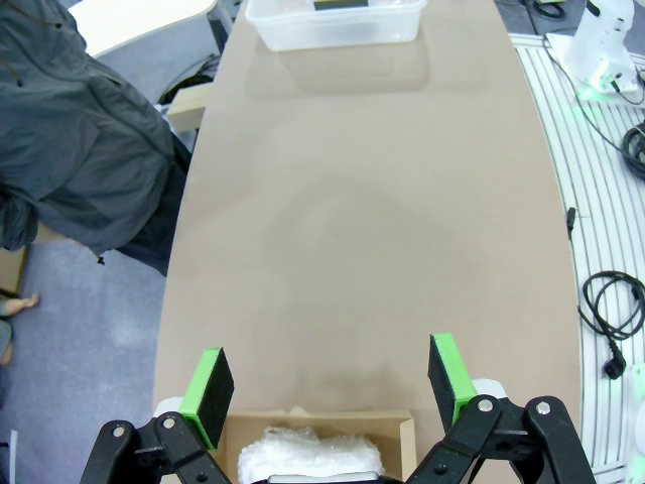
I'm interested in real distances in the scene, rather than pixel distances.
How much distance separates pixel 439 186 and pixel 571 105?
1.608 feet

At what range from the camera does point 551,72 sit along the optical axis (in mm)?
701

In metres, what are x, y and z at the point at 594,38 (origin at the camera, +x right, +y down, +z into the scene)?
(0.596, -0.464, 0.558)

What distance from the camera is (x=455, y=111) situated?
1.783 ft

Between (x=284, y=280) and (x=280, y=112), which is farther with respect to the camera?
(x=280, y=112)

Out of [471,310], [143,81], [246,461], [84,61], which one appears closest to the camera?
[246,461]

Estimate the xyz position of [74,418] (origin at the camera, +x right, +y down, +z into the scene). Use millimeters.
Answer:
(-1314, 893, 1446)

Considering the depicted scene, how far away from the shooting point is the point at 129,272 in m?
1.66

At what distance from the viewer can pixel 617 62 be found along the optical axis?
0.56m

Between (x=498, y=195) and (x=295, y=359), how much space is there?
1.192ft

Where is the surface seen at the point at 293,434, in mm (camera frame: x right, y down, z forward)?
(-35, 207, 372)

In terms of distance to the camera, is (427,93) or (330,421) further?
(427,93)

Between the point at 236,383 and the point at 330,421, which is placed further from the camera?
the point at 236,383

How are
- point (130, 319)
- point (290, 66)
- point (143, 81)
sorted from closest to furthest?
point (290, 66), point (130, 319), point (143, 81)

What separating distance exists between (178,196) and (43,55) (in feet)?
1.43

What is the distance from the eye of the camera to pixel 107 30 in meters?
0.88

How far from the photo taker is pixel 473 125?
1.740ft

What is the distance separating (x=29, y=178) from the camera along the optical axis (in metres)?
0.46

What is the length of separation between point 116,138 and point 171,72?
71.30 inches

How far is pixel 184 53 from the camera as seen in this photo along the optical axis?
2.07m

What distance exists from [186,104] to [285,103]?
1201mm

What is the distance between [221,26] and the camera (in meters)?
1.18

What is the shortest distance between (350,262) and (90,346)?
1.71 meters
